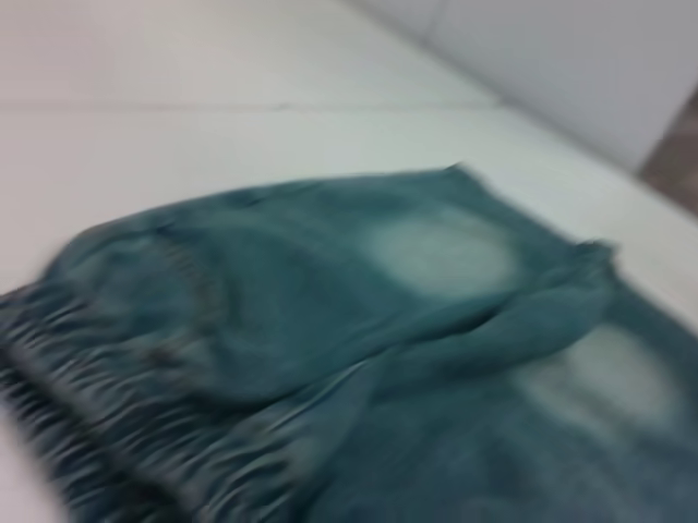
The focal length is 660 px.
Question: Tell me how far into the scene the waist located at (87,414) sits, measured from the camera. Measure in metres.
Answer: Estimated at 0.248 m.

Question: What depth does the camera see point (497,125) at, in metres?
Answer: Point (497,125) sits about 0.871 m away.

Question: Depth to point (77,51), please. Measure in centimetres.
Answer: Point (77,51) sits about 55.5 cm away.

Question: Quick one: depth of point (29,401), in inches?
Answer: It's 10.0 in away.

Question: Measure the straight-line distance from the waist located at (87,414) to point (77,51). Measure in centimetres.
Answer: It comes to 40.4 cm.

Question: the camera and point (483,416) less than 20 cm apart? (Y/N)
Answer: N.

